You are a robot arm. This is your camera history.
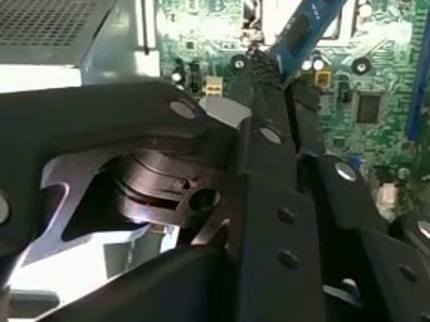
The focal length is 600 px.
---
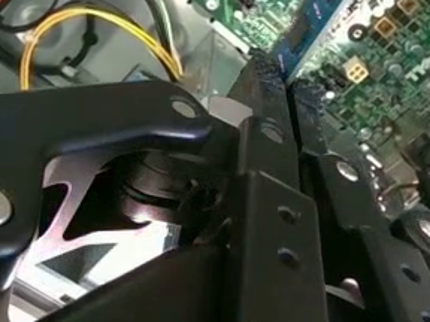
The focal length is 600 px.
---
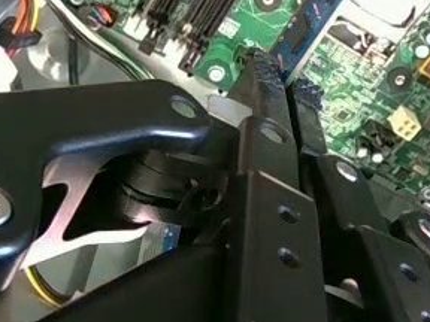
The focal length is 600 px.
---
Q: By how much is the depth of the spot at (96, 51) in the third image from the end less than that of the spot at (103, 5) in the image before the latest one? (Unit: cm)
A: 8.4 cm
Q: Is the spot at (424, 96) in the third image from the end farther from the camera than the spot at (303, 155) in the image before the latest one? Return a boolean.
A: True
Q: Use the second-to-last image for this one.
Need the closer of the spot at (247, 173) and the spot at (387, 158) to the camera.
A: The spot at (247, 173)
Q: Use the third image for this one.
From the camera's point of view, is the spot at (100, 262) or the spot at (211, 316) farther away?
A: The spot at (100, 262)
